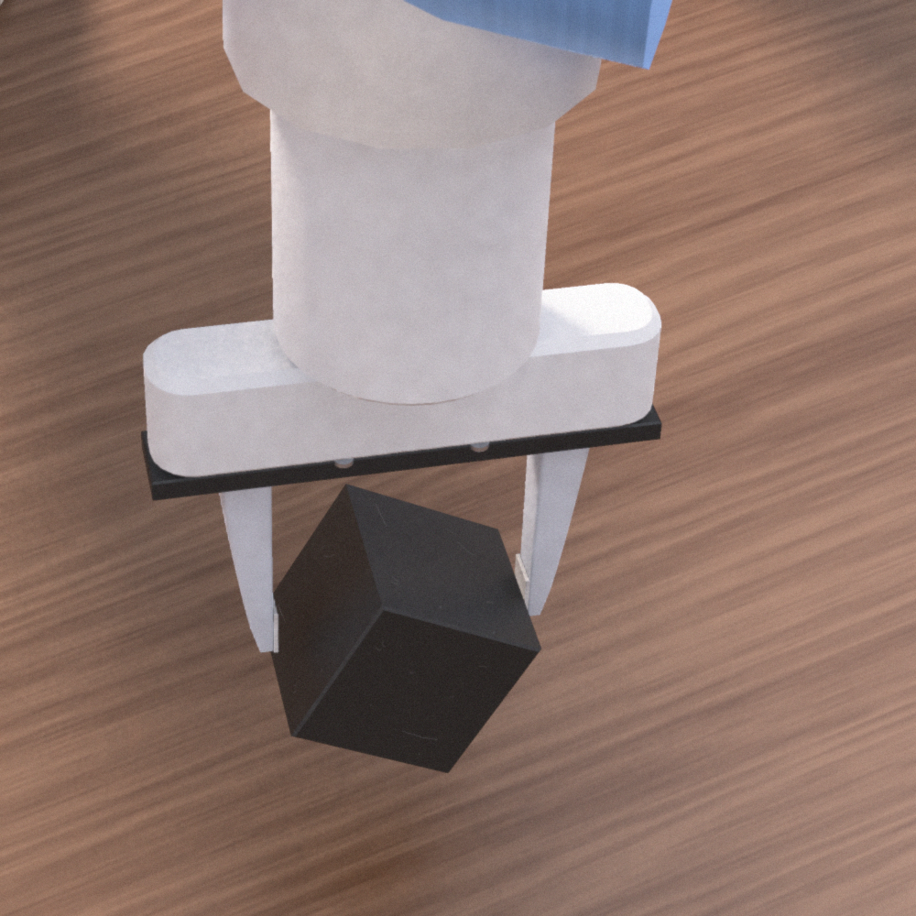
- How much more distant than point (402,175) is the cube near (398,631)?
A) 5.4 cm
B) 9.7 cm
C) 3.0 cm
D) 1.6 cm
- B)
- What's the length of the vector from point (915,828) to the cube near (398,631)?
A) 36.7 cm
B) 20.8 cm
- B)
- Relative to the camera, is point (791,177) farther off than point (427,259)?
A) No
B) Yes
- B)
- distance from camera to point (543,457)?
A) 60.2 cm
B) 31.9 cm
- A)
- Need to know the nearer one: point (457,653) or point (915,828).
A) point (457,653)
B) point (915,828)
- A)
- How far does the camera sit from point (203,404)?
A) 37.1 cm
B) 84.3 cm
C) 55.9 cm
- C)
